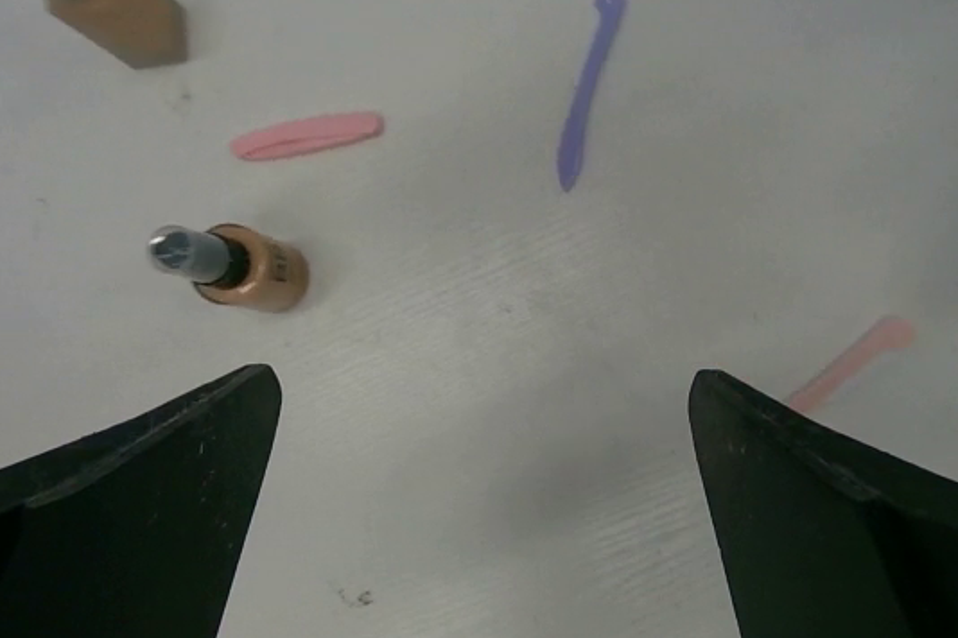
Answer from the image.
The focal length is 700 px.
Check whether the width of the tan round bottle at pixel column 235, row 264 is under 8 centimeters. Yes
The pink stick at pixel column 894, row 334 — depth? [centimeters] Approximately 33.0 centimeters
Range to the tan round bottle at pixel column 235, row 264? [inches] Approximately 11.6 inches
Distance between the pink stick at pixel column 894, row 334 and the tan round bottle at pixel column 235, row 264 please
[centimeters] Approximately 30.2 centimeters
